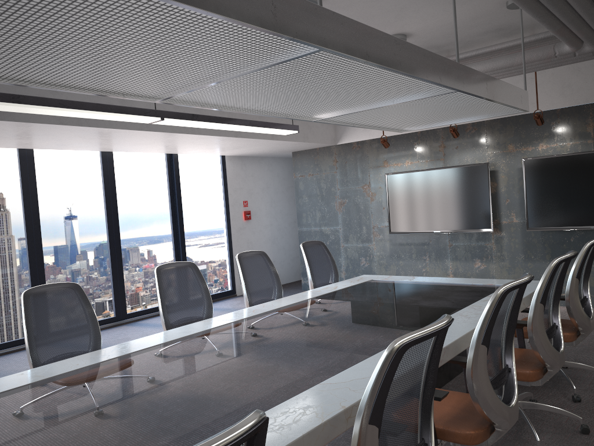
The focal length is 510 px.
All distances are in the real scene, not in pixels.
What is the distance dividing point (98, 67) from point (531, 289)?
354 centimetres

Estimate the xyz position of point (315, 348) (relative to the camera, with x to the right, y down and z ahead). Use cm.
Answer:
(10, 72, 295)

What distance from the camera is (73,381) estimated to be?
2.67 m

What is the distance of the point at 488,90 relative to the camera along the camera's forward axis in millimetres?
4092

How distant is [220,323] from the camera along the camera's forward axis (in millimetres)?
3774

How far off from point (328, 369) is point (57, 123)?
3971 millimetres

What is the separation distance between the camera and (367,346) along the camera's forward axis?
9.52 feet

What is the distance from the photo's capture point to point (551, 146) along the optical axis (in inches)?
261

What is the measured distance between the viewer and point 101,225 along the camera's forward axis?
7.51 meters

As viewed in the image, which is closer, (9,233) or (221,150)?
(9,233)

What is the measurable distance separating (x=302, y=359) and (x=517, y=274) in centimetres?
519

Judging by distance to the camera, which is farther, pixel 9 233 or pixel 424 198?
pixel 424 198

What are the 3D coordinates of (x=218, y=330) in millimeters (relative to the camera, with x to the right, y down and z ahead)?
(-543, 744, 3557)

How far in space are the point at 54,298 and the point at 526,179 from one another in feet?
18.9

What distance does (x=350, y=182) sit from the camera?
28.3ft

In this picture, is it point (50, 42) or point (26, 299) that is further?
point (26, 299)

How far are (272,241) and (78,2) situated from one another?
8.51m

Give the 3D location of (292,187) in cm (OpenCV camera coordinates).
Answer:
(-10, -74, 1069)

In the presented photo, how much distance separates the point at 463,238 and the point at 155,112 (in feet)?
15.7

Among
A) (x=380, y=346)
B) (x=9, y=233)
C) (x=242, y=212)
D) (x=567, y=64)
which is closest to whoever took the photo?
(x=380, y=346)

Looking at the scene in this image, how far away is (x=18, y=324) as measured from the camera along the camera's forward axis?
6583 mm

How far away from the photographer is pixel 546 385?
4.08 meters

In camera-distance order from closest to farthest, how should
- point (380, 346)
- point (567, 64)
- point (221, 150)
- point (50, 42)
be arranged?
point (50, 42) < point (380, 346) < point (567, 64) < point (221, 150)
